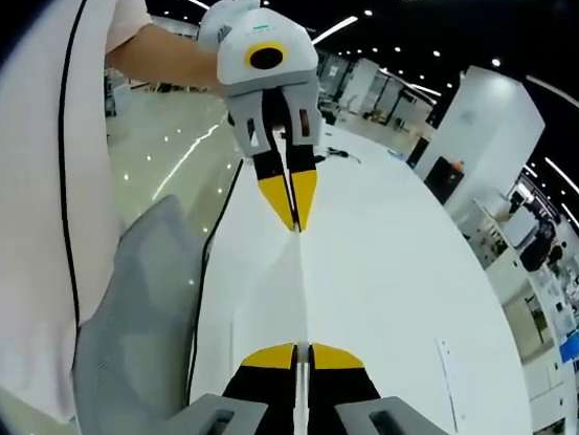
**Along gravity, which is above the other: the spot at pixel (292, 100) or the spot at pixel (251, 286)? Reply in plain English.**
It's the spot at pixel (292, 100).

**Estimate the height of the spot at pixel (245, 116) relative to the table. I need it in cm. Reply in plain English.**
It's 33.5 cm up.

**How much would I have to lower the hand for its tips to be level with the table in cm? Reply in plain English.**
The drop is 26.1 cm.

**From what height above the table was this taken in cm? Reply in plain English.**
It's 38.0 cm up.

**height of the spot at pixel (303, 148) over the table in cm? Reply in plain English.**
Its height is 32.5 cm.

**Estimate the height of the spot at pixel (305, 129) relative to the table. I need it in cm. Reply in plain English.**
Its height is 33.7 cm.

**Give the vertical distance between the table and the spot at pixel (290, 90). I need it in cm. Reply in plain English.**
It's 36.1 cm up.

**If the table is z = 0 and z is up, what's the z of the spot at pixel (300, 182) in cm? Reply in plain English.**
Its height is 30.4 cm.

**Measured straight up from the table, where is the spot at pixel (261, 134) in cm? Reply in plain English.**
Its height is 32.6 cm.

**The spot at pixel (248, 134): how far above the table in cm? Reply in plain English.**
It's 32.3 cm up.

